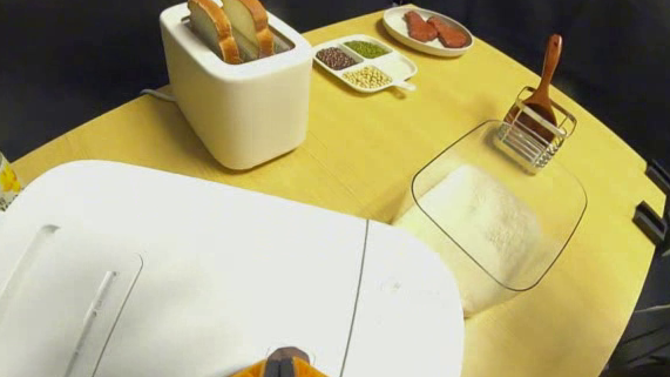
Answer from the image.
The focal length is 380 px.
Input: Is the wooden spoon at (540, 94) nearer to the point the photo was taken from than the white rice cooker at (177, 293)?
A) Yes
B) No
Output: B)
Input: What's the 3D distance the point at (160, 194) to the wooden spoon at (540, 94)?
A) 55.0 centimeters
B) 110.9 centimeters
Output: A)
Input: How far off is the point at (396, 342) from whoever took this picture?
A) 16.8 centimeters
B) 34.9 centimeters
C) 8.1 centimeters
Output: A)
